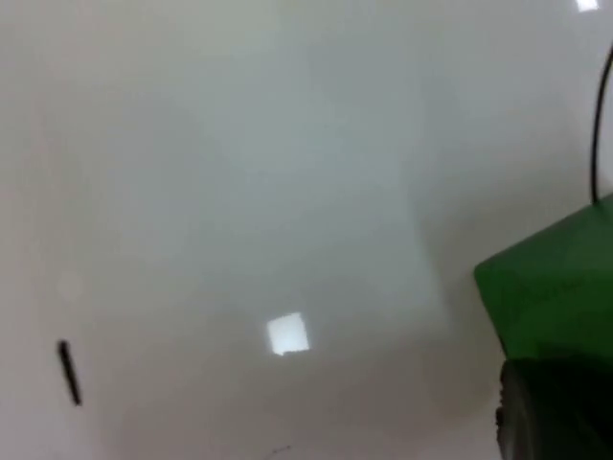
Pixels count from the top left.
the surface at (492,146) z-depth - 0.15 m
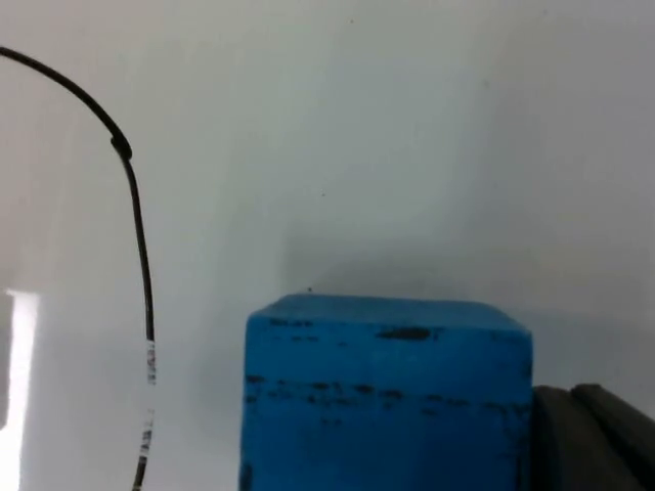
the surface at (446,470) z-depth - 0.10 m
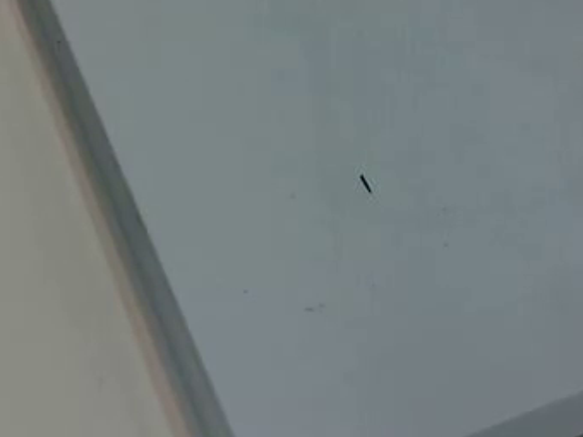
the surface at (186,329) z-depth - 0.45 m
